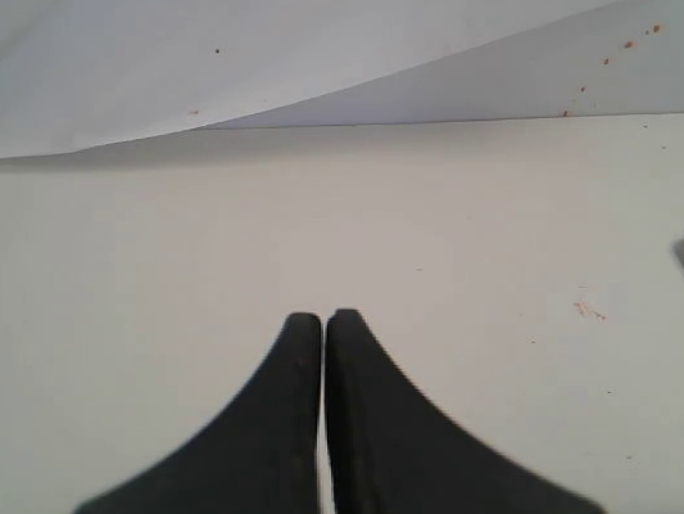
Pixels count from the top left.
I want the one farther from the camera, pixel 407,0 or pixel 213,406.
pixel 407,0
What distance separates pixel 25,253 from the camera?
about 48.5 cm
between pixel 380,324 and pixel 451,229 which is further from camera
pixel 451,229
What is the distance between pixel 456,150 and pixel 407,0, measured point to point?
about 14.8 cm
